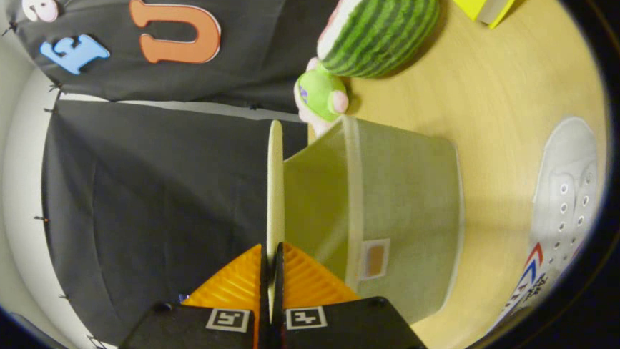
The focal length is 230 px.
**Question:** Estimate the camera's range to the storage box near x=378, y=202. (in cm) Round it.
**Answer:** Approximately 17 centimeters.

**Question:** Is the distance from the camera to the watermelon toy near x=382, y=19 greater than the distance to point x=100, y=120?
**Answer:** Nope.

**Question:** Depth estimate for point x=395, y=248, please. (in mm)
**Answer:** Point x=395, y=248 sits about 175 millimeters away.

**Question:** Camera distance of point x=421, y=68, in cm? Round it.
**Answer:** 31 centimeters, roughly.

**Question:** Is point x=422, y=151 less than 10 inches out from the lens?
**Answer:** Yep.

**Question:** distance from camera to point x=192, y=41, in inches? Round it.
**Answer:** Its depth is about 20 inches.

